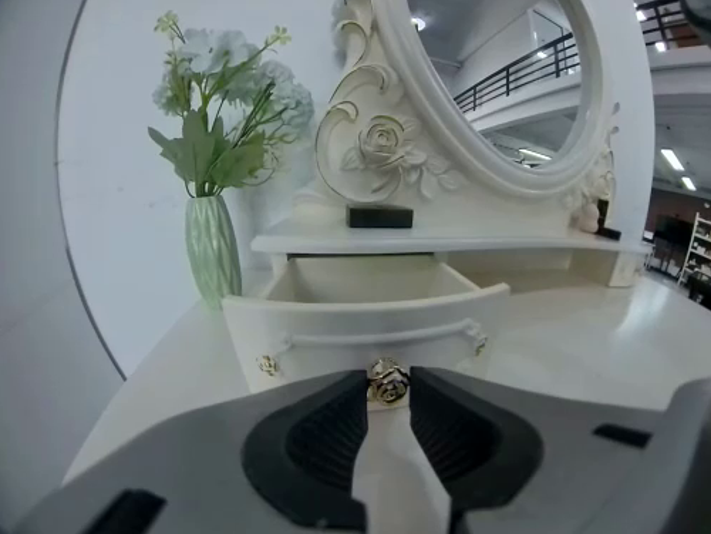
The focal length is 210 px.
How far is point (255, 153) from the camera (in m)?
0.180
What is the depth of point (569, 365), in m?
0.153
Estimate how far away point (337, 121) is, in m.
0.243
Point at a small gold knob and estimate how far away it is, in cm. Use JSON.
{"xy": [387, 379], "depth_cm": 9.9}
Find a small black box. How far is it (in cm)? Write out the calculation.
Location: (380, 217)
Endpoints: (346, 217), (413, 217)
Span in the image = 413 - 346 = 67 px
True span ≈ 6.5 cm
Depth = focal length * true span / span in the image = 210 * 6.5 / 67 = 20.4 cm
